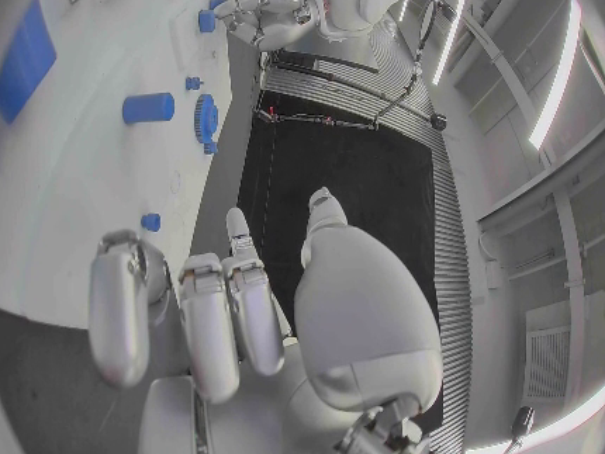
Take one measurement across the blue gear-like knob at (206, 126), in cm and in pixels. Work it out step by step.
True span ≈ 7.7 cm
Edges: (206, 94), (206, 153)
Span in pixels = 153 − 94 = 59 px
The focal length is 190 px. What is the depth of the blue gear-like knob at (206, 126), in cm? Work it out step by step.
Depth = focal length × true span / span in pixels = 190 × 7.7 / 59 = 24.8 cm
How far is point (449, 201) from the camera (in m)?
1.455
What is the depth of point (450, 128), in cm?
179.6
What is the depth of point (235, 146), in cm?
53.4
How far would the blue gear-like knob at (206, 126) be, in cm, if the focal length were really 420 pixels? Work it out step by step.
Depth = focal length × true span / span in pixels = 420 × 7.7 / 59 = 54.8 cm
